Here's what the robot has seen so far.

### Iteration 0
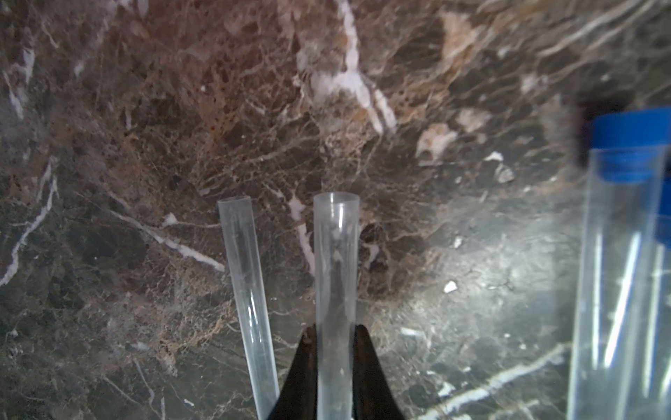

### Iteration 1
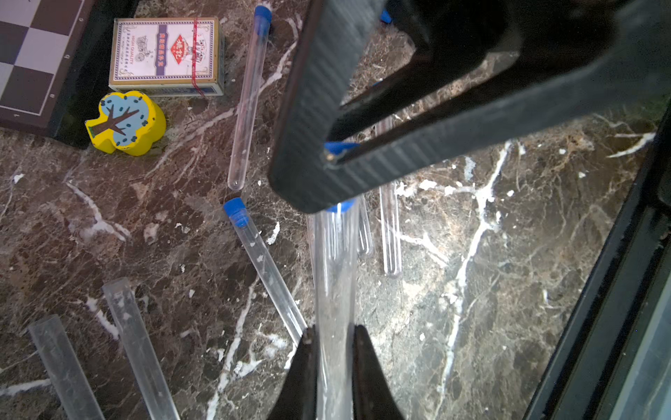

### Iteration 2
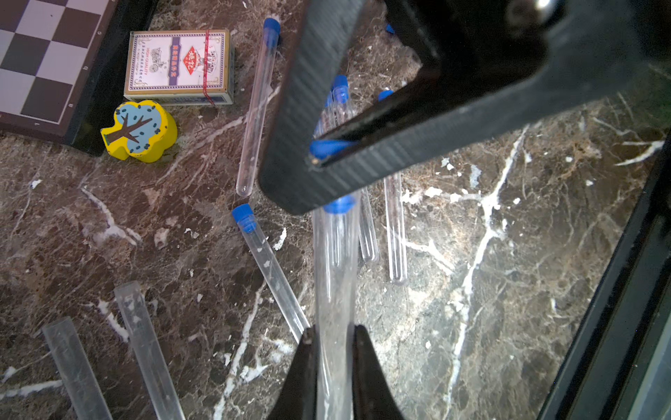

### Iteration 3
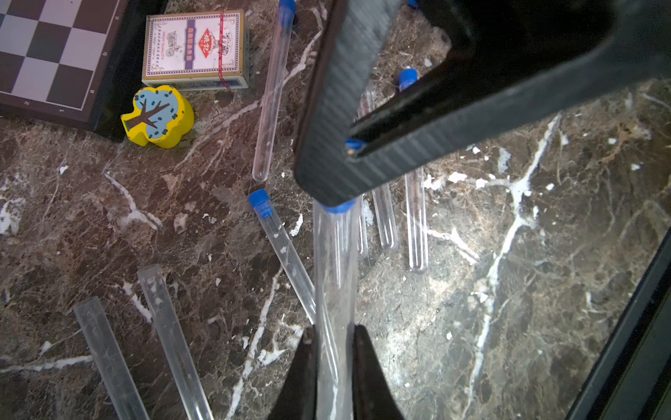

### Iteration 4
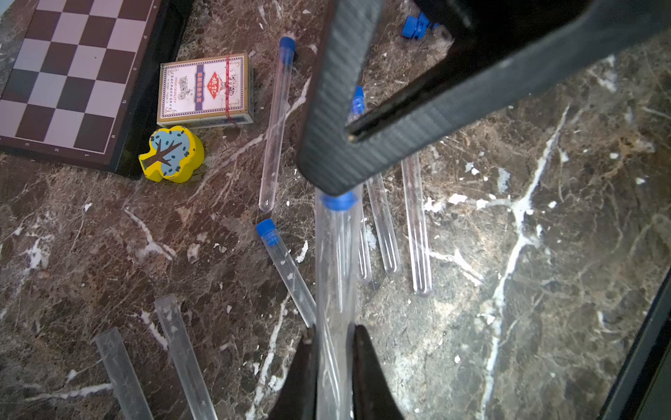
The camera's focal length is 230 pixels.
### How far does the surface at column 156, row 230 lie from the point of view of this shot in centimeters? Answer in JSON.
{"result_cm": 22.4}

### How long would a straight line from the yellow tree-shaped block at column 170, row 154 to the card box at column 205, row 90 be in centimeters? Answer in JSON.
{"result_cm": 6.5}

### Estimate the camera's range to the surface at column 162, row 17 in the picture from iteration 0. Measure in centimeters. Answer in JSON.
{"result_cm": 11.4}

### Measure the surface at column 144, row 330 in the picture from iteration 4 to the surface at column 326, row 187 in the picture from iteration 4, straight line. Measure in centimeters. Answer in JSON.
{"result_cm": 24.5}

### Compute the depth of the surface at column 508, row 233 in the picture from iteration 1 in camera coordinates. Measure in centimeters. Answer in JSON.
{"result_cm": 21.1}

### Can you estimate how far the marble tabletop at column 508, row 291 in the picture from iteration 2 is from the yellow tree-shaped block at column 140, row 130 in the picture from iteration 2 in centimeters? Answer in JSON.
{"result_cm": 34.3}

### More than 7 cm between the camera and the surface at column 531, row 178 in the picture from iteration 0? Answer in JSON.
{"result": true}

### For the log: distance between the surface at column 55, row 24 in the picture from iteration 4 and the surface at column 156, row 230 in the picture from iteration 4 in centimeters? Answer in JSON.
{"result_cm": 22.4}

